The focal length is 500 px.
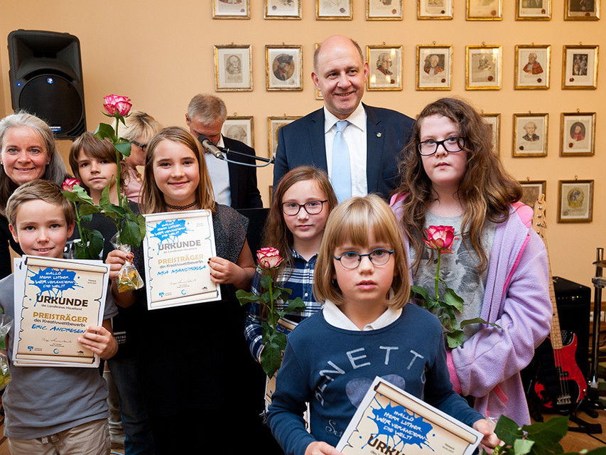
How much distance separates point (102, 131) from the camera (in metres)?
1.39

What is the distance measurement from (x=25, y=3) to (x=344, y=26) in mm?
2734

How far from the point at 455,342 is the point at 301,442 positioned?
0.55 m

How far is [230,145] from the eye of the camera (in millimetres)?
3698

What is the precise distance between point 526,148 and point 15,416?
458 centimetres

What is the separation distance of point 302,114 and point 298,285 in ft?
9.96

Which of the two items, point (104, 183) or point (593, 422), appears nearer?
point (104, 183)

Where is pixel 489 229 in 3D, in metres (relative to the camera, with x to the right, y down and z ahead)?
(0.57, 0.01, 1.54)

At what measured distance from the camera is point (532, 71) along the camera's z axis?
4.63 meters

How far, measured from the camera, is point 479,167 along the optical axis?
1548mm

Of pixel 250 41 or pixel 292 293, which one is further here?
pixel 250 41

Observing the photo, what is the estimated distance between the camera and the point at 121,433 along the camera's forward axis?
2.72 m

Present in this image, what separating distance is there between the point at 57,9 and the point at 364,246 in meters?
4.13

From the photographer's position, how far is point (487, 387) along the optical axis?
1444 millimetres

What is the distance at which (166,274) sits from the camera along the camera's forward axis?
1.64 meters

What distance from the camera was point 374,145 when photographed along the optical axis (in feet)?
7.23

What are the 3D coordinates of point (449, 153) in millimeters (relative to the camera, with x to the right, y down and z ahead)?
(448, -226, 1538)

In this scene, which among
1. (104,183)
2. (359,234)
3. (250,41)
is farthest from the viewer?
(250,41)

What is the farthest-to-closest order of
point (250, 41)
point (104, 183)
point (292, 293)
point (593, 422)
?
point (250, 41) → point (593, 422) → point (104, 183) → point (292, 293)

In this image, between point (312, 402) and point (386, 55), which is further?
point (386, 55)

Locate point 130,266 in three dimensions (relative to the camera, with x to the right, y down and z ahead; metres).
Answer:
(-0.56, 0.13, 1.59)

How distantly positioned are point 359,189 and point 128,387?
1.39 meters

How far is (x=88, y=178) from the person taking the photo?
7.53 ft
